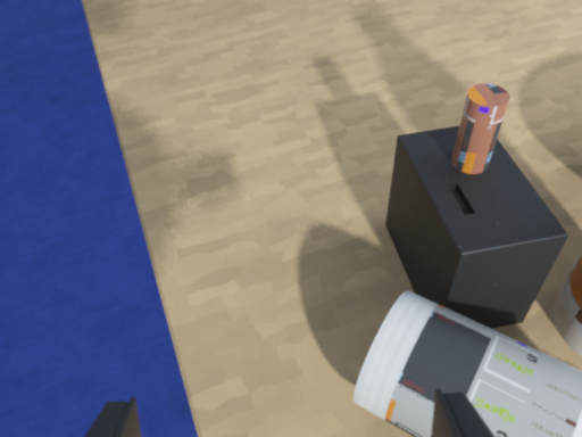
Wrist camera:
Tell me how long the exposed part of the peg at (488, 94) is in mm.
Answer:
Roughly 39 millimetres.
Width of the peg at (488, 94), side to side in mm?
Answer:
Roughly 18 millimetres.
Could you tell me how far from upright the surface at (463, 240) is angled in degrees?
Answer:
Roughly 89°.
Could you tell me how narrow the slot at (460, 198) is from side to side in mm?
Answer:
Roughly 5 millimetres.
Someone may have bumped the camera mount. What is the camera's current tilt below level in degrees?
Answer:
Roughly 47°.
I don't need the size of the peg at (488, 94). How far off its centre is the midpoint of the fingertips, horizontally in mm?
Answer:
Roughly 173 millimetres.
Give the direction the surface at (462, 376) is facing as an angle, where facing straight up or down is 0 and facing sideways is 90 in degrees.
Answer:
Roughly 21°.
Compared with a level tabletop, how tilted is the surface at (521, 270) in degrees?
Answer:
Roughly 90°.
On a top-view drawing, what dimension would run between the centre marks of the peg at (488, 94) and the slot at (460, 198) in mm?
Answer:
Roughly 27 millimetres.
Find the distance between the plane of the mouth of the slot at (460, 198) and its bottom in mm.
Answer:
Roughly 4 millimetres.
